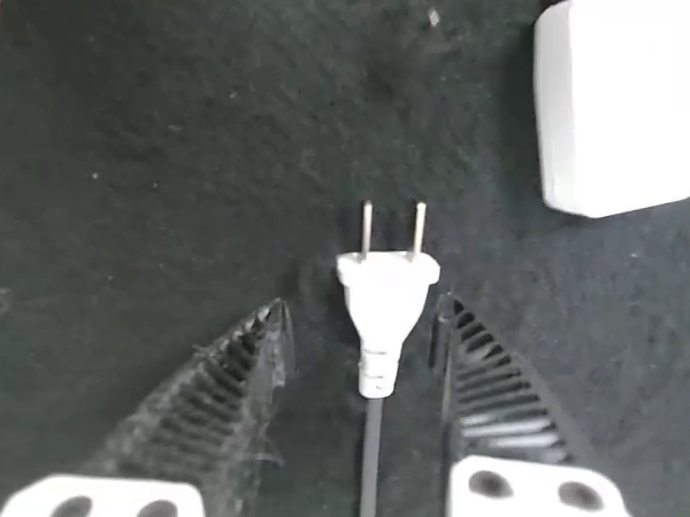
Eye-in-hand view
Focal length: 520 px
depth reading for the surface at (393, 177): 12.9 centimeters
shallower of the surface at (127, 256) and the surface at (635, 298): the surface at (127, 256)
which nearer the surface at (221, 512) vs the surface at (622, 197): the surface at (221, 512)
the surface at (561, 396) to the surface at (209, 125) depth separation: 3.6 centimeters
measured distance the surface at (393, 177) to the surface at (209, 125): 4.5 centimeters
